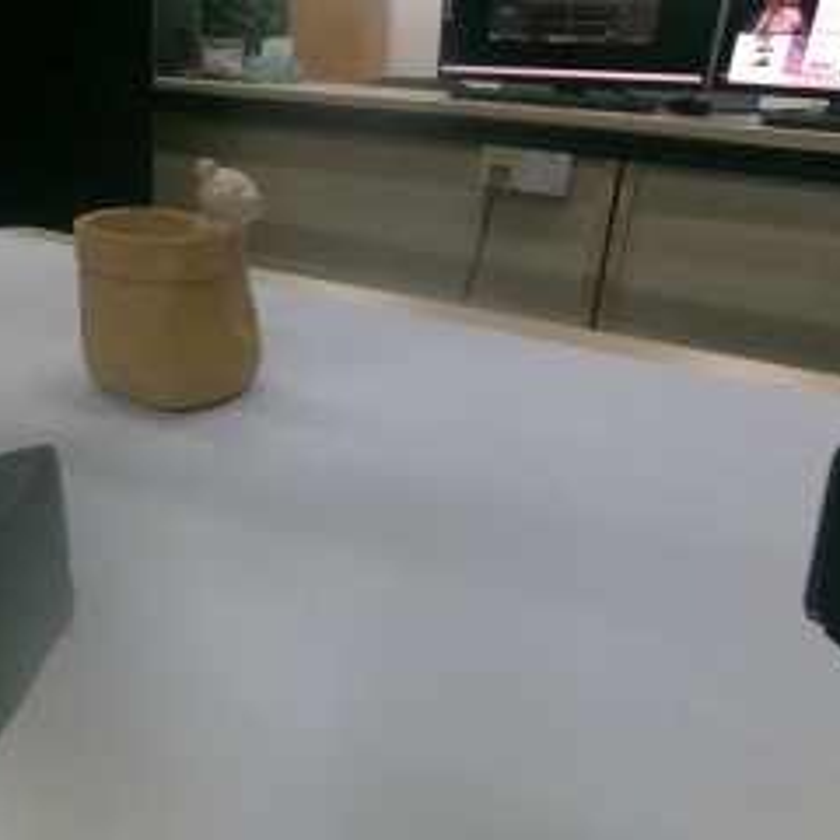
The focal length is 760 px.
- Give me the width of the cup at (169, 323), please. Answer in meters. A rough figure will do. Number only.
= 0.08
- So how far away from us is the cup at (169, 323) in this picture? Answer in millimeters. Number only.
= 327
